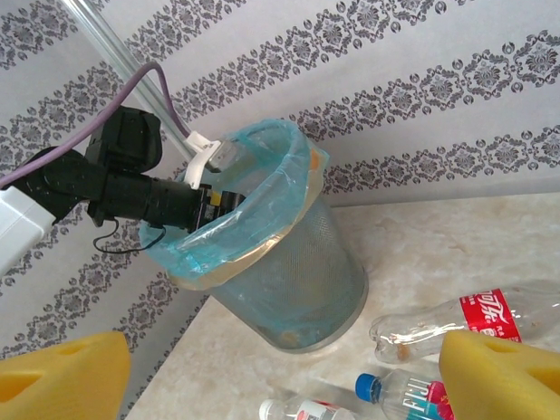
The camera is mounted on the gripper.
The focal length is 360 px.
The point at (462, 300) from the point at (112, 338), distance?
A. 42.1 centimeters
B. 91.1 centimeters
A
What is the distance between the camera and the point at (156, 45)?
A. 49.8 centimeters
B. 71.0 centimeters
B
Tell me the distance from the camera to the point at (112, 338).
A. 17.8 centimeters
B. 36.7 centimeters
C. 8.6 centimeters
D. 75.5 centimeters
C
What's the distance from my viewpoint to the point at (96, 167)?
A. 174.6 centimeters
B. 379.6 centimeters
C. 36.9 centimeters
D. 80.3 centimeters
C
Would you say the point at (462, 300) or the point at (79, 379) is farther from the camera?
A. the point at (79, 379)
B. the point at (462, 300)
B
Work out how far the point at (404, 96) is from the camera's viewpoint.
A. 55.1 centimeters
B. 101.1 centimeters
A
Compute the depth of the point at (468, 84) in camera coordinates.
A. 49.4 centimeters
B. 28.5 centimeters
A
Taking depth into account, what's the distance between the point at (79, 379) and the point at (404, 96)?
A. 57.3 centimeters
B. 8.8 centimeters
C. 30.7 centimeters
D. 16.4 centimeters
A
